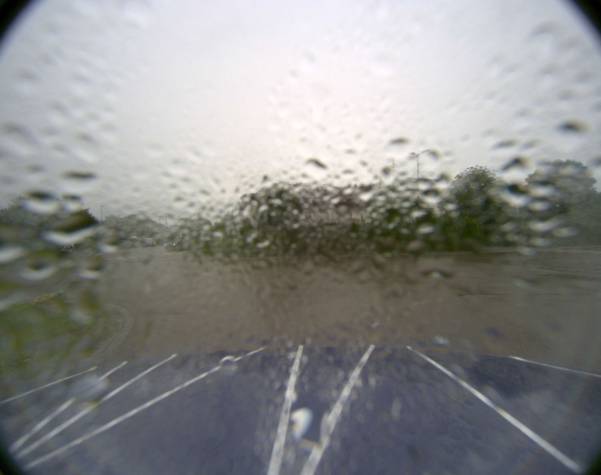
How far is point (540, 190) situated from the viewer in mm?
28696

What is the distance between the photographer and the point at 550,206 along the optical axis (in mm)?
27838

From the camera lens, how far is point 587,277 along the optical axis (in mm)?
7585

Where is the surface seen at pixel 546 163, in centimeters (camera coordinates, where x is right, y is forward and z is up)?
(3376, 2906, 1053)

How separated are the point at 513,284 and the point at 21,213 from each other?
129ft

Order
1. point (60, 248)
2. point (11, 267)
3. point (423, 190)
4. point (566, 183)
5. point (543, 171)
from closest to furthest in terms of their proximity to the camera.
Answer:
1. point (11, 267)
2. point (60, 248)
3. point (566, 183)
4. point (543, 171)
5. point (423, 190)

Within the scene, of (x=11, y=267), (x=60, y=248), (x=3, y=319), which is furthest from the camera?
(x=60, y=248)

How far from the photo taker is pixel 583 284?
688cm

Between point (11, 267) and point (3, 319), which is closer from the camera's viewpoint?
point (3, 319)

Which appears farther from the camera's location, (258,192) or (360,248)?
(258,192)

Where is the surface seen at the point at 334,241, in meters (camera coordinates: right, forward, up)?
(2.87, 18.24, -0.10)

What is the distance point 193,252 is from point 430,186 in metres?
72.1

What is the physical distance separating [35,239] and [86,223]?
6.92 m

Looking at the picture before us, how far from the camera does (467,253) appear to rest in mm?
17750

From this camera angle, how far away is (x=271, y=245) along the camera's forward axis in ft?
60.0

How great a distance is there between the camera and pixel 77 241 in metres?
22.3

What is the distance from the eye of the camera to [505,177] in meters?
22.0

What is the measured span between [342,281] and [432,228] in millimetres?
14050

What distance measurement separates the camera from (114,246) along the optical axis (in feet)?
121

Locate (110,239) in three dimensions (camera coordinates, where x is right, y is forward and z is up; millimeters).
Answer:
(-37350, 41236, 6)

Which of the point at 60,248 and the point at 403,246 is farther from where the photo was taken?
the point at 60,248

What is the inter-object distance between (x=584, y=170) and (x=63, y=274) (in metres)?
52.9

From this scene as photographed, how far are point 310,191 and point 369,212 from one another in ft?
43.8
